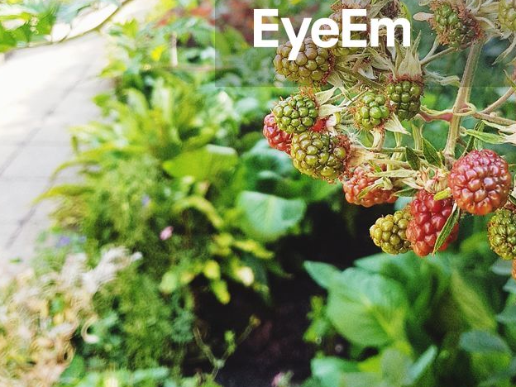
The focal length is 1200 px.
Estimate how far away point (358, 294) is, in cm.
120.9
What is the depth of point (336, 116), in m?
0.374
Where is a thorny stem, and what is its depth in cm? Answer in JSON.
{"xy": [461, 98], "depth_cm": 37.0}
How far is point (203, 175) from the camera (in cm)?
162.1
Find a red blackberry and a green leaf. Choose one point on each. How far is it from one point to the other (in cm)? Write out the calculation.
Red blackberry: at (480, 182), depth ≈ 34.5 cm
Green leaf: at (268, 214), depth ≈ 143.0 cm
Difference across the image ≈ 21.6 cm
Depth difference = 143.0 - 34.5 = 108.5 cm
Straight-line distance = √(difference across the image² + depth difference²) = √(21.6² + 108.5²) = 110.6 cm
